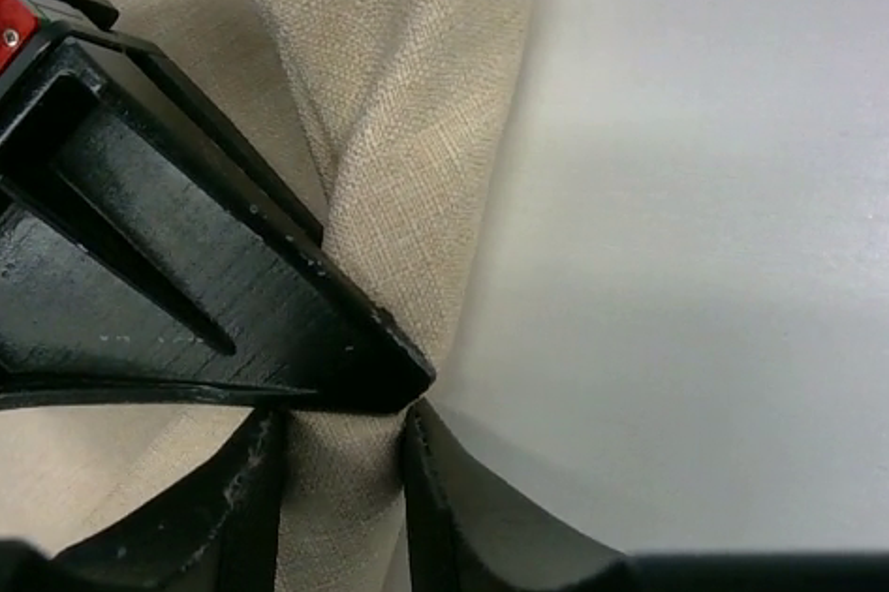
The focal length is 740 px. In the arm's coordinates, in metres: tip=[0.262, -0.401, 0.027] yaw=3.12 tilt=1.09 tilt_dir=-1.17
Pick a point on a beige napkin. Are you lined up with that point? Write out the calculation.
Beige napkin: at (344, 6)
Where the gripper would land if lowered straight down: (385, 409)
Error right in the picture ~ 0.015 m, ignoring height (the point only appears left of the landing spot because of the viewpoint)
Error up in the picture ~ 0.073 m
Picture right, in the arm's axes = (cos(yaw), sin(yaw)) = (cos(3.12), sin(3.12)) = (-1.000, 0.022)
Picture up, in the arm's axes = (-sin(yaw), cos(yaw)) = (-0.022, -1.000)
Move = error right * picture right + error up * picture up = 0.015 * (-1.000, 0.022) + 0.073 * (-0.022, -1.000) = (-0.017, -0.073) m
Goal = tip + move = (0.262, -0.401) + (-0.017, -0.073) = (0.245, -0.474) m
Distance to move = sqrt((-0.017)**2 + (-0.073)**2) = 0.075 m
Lined up (within 0.02 m)? 0.075 >= 0.02, so no
